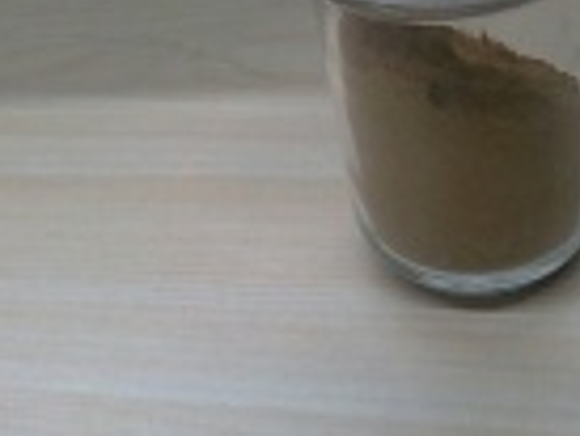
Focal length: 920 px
What is the Euclidean distance between the surface at (78, 370) and the surface at (251, 107)? Around 9.8 centimetres.
Out of the surface at (251, 107) and the surface at (467, 281), which one is the farther away? The surface at (251, 107).
What is the direct line distance between the surface at (35, 404) and the surface at (323, 91)? Around 12.1 centimetres.
I'm trying to figure out if the surface at (323, 91) or the surface at (78, 370) is closer to the camera. Which? The surface at (78, 370).
Looking at this photo, what's the depth of the surface at (35, 404)? Around 19.4 centimetres.
Is the surface at (251, 251) more distant from the camera than 12 centimetres? Return a boolean. True
is the surface at (345, 264) closer than 10 centimetres to the camera
Return a boolean. False
